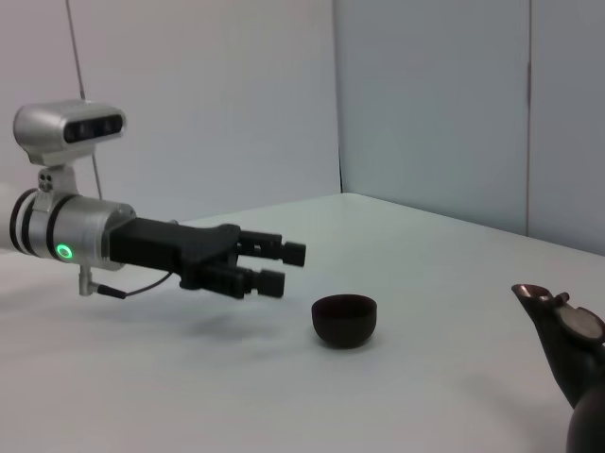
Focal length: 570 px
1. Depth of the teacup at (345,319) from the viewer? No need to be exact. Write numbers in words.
forty-two centimetres
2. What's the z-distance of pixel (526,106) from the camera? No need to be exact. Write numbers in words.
sixty-five centimetres
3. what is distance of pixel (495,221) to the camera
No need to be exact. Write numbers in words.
seventy-three centimetres
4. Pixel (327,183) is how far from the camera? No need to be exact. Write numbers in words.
ninety-eight centimetres
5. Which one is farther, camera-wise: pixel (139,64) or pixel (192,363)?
pixel (139,64)
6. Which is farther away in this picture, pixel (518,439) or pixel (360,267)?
pixel (360,267)
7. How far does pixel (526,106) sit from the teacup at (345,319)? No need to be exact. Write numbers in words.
thirty-eight centimetres
